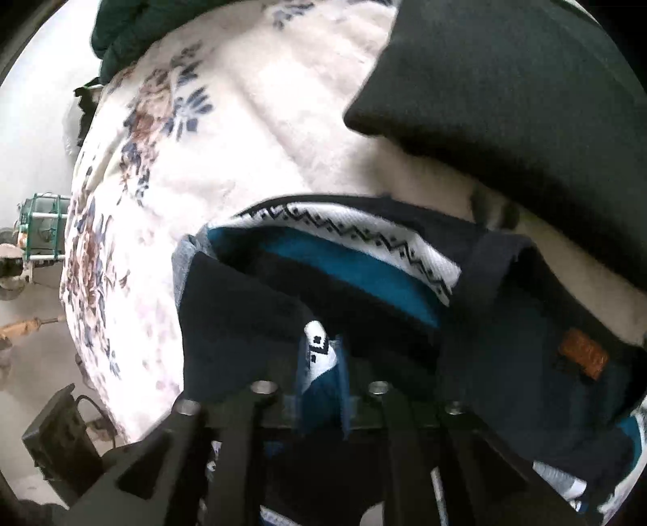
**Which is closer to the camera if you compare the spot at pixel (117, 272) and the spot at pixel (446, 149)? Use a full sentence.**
For the spot at pixel (117, 272) versus the spot at pixel (446, 149), closer to the camera is the spot at pixel (446, 149).

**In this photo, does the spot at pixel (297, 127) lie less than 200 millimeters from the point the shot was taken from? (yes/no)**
Yes

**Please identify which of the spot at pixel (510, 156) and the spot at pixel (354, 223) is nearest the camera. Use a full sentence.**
Looking at the spot at pixel (510, 156) and the spot at pixel (354, 223), the camera sits closer to the spot at pixel (510, 156).

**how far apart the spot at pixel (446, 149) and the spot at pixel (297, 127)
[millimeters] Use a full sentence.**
As the crow flies, the spot at pixel (446, 149) to the spot at pixel (297, 127) is 98 millimeters.

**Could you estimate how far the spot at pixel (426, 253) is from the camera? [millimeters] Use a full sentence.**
From the viewpoint of this photo, the spot at pixel (426, 253) is 93 millimeters away.

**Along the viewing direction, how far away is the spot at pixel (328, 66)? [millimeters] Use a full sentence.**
From the lens, the spot at pixel (328, 66) is about 126 millimeters away.

